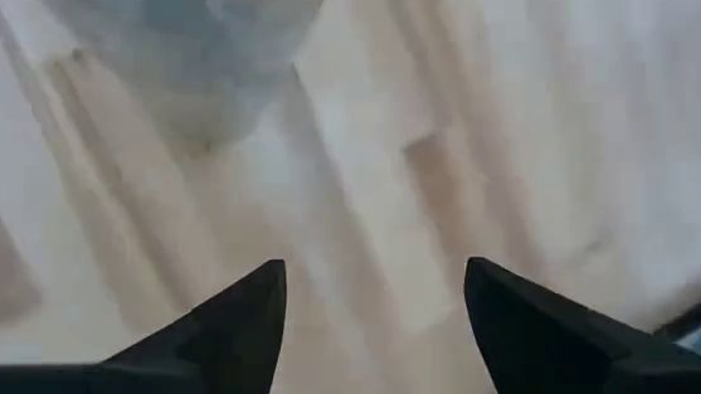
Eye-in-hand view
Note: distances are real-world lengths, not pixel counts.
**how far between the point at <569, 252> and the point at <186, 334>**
~31 cm

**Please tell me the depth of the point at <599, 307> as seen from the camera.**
~31 cm

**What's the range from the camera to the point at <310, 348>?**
~25 cm

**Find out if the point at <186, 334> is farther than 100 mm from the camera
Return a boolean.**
False

